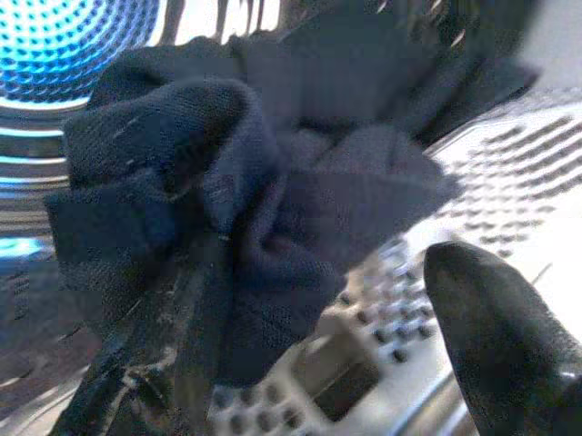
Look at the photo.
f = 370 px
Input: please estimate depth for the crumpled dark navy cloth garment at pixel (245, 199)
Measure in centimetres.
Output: 9.4
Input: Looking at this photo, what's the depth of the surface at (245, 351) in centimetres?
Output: 9.4
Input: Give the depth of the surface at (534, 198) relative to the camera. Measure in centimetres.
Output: 14.5
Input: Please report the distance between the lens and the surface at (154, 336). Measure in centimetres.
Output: 6.0
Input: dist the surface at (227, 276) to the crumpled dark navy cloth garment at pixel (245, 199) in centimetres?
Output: 2.0
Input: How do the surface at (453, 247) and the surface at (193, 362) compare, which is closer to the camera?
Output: surface at (193, 362)
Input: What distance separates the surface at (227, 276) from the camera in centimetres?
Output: 8.6
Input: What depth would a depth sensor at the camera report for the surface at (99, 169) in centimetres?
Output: 8.7
